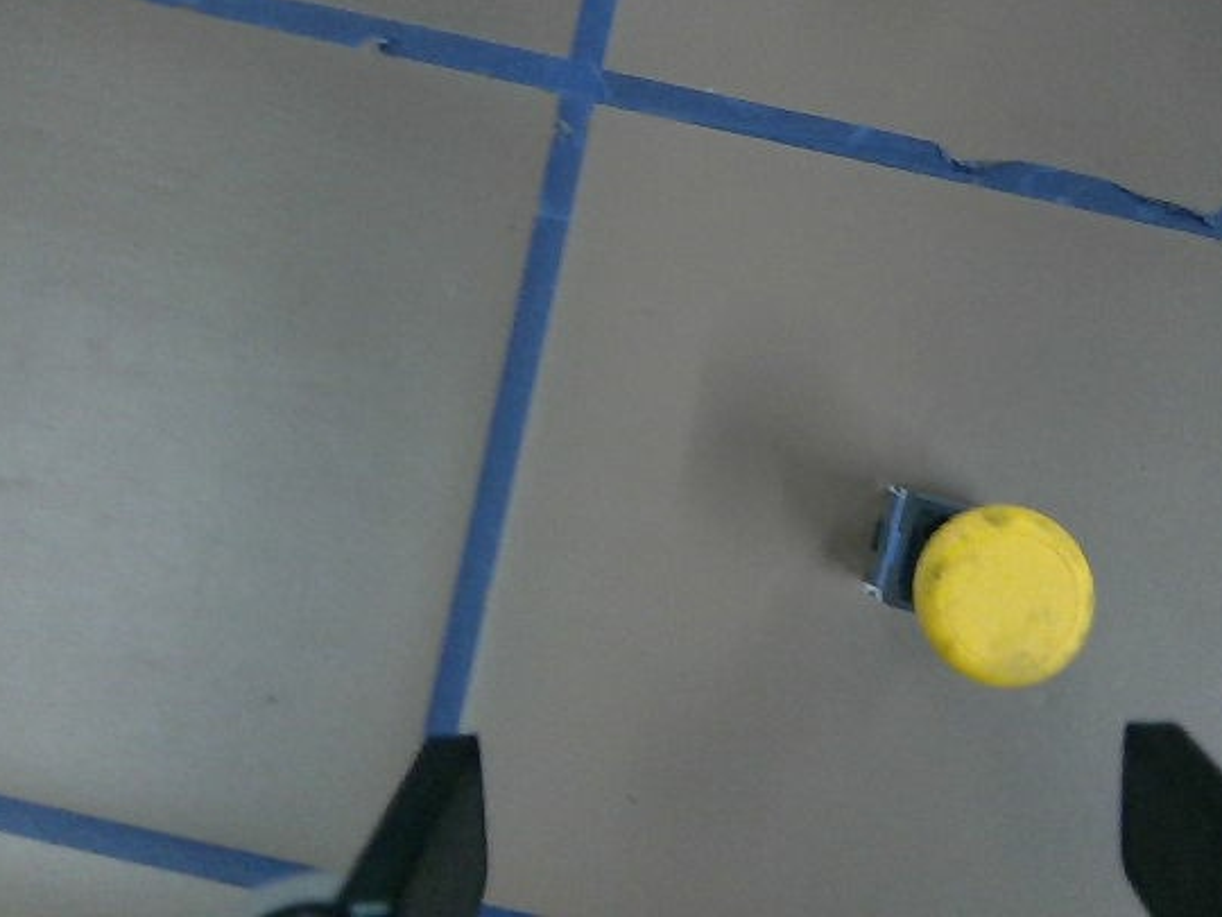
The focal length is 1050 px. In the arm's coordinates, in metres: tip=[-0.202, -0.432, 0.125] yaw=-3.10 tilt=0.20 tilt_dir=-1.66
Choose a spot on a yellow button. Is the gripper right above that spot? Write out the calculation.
Yellow button: at (1001, 576)
Where the gripper would land: (752, 624)
Gap right in the image ~ 0.048 m
Gap up in the image ~ 0.021 m
Image right, in the arm's axes = (cos(yaw), sin(yaw)) = (cos(-3.10), sin(-3.10)) = (-0.999, -0.042)
Image up, in the arm's axes = (-sin(yaw), cos(yaw)) = (0.042, -0.999)
Move = gap right * image right + gap up * image up = 0.048 * (-0.999, -0.042) + 0.021 * (0.042, -0.999) = (-0.047, -0.023) m
Goal = tip + move = (-0.202, -0.432) + (-0.047, -0.023) = (-0.249, -0.455) m
Distance to move = sqrt((-0.047)**2 + (-0.023)**2) = 0.052 m
Lined up (within 0.02 m)? 0.052 >= 0.02, so no
